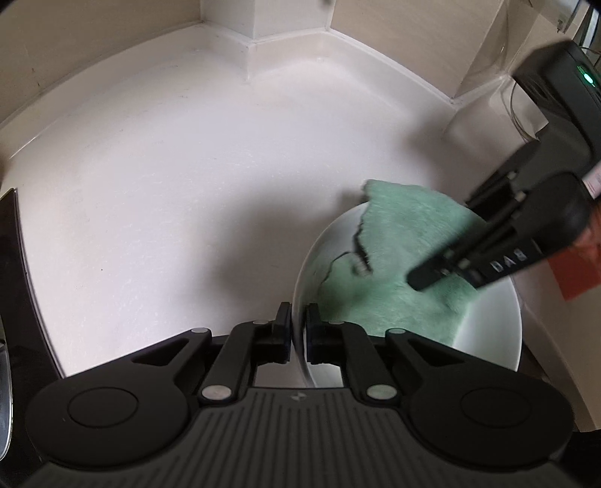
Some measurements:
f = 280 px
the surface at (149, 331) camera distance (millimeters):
183
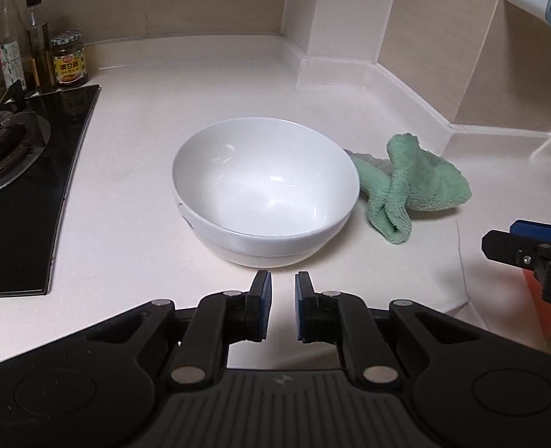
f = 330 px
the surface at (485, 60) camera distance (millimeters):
344
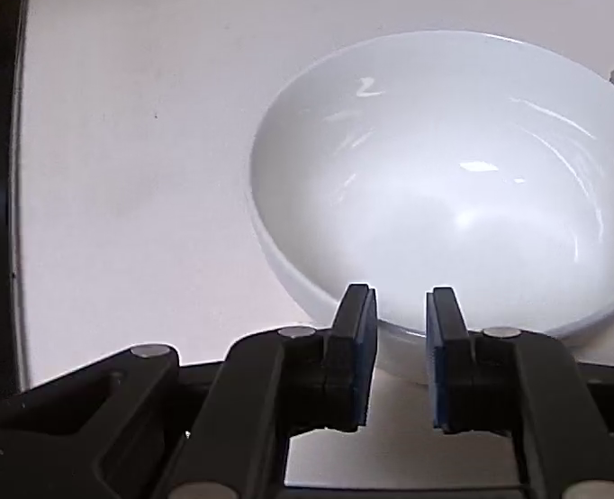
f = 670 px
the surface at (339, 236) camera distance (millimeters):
295
